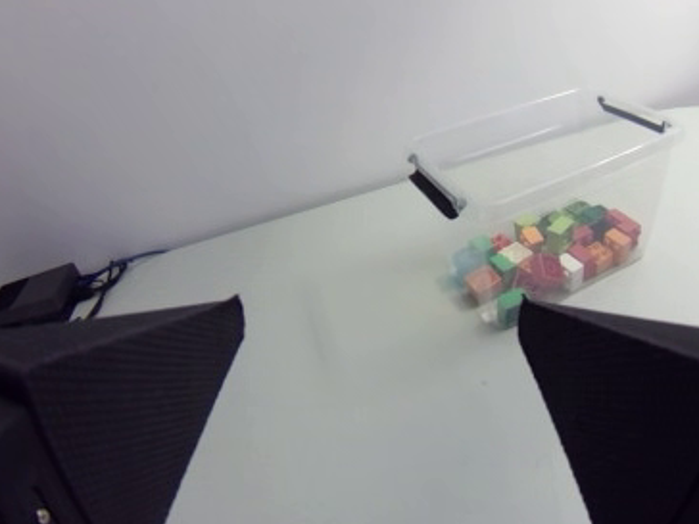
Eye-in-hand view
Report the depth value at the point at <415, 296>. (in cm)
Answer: 53.3 cm.
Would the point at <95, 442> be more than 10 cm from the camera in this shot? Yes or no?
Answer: No.
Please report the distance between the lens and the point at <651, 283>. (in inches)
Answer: 16.7 in.
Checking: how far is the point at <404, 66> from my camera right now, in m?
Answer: 0.665 m.
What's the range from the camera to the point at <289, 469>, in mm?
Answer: 383 mm.
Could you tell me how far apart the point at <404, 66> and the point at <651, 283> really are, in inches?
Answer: 20.0 in.
